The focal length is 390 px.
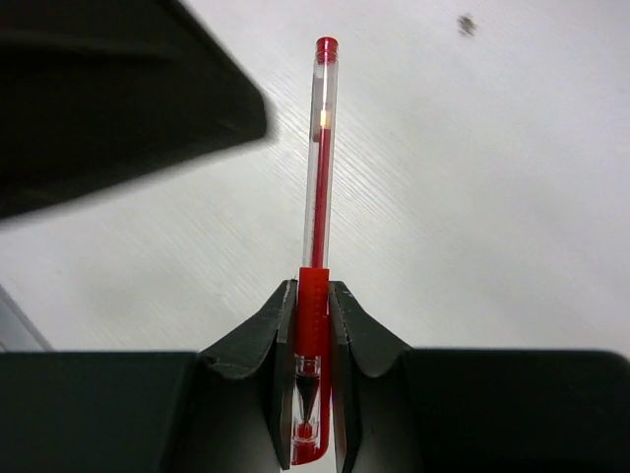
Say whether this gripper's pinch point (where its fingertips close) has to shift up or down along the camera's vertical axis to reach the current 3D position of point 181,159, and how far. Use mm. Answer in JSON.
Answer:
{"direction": "up", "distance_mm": 38}

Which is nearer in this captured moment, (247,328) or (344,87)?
(247,328)

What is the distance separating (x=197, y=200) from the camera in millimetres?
315

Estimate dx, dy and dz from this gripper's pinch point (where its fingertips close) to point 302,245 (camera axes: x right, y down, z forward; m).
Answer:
(-0.007, -0.012, 0.155)

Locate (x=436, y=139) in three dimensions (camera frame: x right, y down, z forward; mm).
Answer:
(103, -78, 317)

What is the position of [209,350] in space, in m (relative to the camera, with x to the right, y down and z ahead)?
(-0.022, 0.024, 0.082)

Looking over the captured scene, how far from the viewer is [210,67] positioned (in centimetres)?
9.3

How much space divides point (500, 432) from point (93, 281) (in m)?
0.334

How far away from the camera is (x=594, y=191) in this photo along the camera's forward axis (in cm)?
30.3

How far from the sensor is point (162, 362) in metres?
0.034

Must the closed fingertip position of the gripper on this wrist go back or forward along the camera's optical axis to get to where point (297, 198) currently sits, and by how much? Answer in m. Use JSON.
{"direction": "forward", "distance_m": 0.163}

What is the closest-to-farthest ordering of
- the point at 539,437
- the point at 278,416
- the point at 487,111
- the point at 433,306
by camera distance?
the point at 539,437 < the point at 278,416 < the point at 433,306 < the point at 487,111

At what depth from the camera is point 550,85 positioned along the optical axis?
1.058 feet

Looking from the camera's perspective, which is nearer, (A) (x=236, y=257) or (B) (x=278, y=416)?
(B) (x=278, y=416)

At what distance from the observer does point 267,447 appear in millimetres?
71

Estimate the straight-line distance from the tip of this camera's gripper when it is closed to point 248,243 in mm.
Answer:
165

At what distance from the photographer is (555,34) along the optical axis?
33.2cm

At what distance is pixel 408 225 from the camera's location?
304 mm

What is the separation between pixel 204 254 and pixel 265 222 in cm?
5.4

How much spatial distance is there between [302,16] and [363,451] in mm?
365

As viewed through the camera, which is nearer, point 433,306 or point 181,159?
point 181,159

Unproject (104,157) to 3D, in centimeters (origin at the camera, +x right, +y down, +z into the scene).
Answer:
(-3.9, -1.5, 7.3)

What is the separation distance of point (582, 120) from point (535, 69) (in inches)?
2.28

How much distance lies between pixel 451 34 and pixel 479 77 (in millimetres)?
47

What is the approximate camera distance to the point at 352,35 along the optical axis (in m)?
0.339

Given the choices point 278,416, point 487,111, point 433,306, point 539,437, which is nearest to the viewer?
point 539,437

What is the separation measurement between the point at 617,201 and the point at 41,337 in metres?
0.462
